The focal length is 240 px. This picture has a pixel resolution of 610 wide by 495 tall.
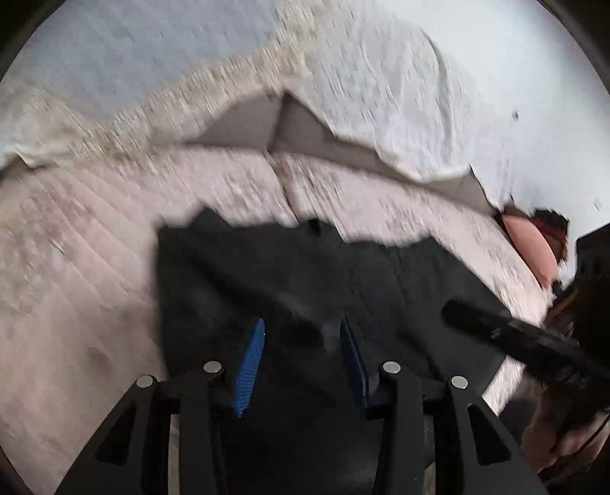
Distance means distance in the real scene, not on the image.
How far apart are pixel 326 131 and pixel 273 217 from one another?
279mm

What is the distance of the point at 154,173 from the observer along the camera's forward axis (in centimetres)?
29.2

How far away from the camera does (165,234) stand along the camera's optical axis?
203 mm

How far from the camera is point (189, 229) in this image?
212 millimetres

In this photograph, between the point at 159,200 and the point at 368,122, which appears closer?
the point at 159,200

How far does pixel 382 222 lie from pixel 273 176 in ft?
0.724

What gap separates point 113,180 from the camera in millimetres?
251

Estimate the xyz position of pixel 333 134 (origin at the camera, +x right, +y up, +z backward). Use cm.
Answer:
(7.3, 27.8, -46.0)

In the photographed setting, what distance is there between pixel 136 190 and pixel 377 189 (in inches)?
18.96

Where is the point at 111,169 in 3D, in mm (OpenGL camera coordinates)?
(-308, 149, -266)

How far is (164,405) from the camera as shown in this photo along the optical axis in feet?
0.200

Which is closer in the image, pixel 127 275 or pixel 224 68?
pixel 127 275

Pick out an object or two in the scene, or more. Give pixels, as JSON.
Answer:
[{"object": "pink cushion", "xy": [529, 244]}, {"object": "large black garment", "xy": [267, 275]}, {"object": "pale quilted cover", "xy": [76, 266]}, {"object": "cream lace throw", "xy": [381, 94]}]

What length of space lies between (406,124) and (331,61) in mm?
253

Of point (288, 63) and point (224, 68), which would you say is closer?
point (224, 68)

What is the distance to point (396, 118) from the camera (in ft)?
1.514

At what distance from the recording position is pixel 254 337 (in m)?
0.100

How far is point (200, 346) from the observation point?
0.483ft
